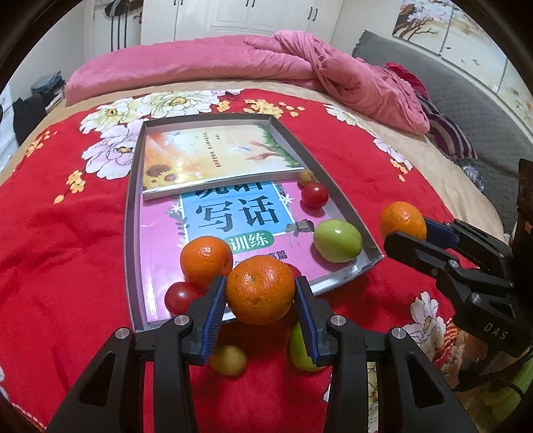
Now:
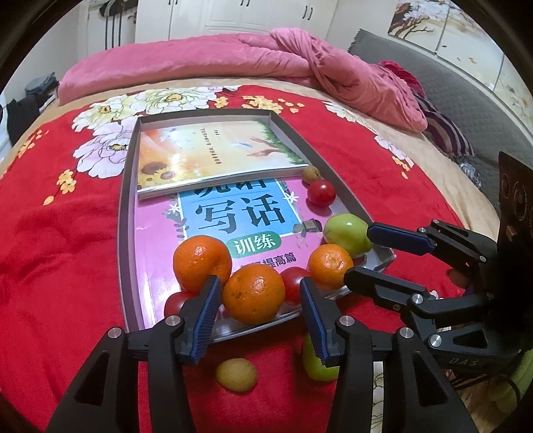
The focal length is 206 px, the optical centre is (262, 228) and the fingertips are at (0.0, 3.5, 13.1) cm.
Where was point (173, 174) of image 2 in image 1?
[176, 176]
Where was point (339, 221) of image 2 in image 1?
[328, 228]
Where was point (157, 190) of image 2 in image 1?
[161, 191]
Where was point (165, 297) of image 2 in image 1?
[166, 287]
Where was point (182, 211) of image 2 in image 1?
[184, 211]
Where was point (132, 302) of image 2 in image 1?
[136, 291]
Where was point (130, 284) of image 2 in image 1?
[135, 277]
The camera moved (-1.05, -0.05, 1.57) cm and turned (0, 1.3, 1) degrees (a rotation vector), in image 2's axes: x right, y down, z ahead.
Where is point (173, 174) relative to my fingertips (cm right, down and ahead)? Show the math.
Match in image 1: (176, 176)
Lens distortion: small
Corrected for the turn = (176, 176) rotated by (0, -1.3, -1) degrees = (170, 177)
Disparity in x = 170 - 173 = -3 px, too small to triangulate
Estimated depth ≈ 19.8 cm
Right of the camera ≈ -9.4 cm
Down from the camera ≈ -5.7 cm
From the fingertips = (right, down, depth) - fingertips = (-9.4, -5.7, 19.8) - (0.0, 3.5, 13.1) = (-9.4, -9.2, 6.7) cm
Between the fingers? no
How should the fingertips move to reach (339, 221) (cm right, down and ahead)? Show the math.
Match in image 1: (328, 228)
Lens distortion: too large to triangulate
Estimated depth ≈ 17.5 cm
Right of the camera ≈ 6.9 cm
Down from the camera ≈ -0.6 cm
From the fingertips = (right, down, depth) - fingertips = (6.9, -0.6, 17.5) - (0.0, 3.5, 13.1) = (6.9, -4.1, 4.4) cm
Between the fingers? no
